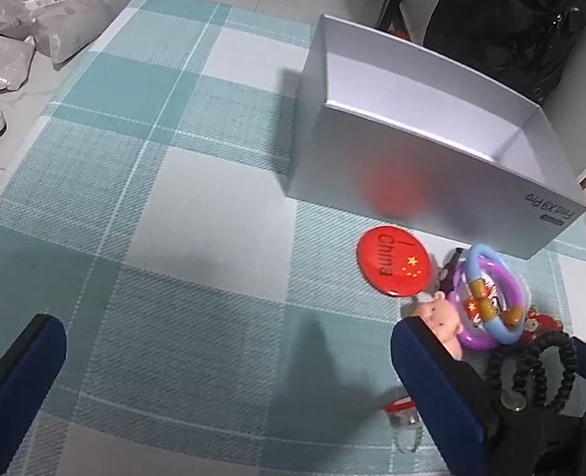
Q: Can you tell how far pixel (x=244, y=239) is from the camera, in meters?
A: ~0.179 meters
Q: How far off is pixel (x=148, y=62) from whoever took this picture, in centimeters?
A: ~22.4 centimeters
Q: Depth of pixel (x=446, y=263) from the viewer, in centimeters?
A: ~20.8 centimeters
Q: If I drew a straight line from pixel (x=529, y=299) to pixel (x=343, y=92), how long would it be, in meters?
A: ~0.181 meters
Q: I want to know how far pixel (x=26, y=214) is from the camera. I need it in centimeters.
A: ~14.7 centimeters
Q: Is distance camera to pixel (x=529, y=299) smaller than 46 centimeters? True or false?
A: true
